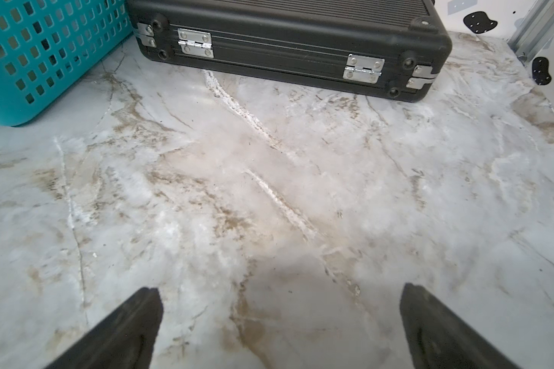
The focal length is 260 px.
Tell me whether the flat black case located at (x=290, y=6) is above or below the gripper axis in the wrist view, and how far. 3.8 inches up.
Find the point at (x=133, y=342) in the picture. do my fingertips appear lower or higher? Higher.
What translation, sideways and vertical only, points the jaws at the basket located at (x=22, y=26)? 7.2 inches left / 3.2 inches up.
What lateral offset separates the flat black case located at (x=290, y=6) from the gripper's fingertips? 0.2 inches right.
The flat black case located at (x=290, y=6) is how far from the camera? 9.4 inches.
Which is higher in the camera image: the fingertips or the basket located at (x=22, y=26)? The basket located at (x=22, y=26).
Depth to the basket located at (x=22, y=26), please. 7.0 inches.
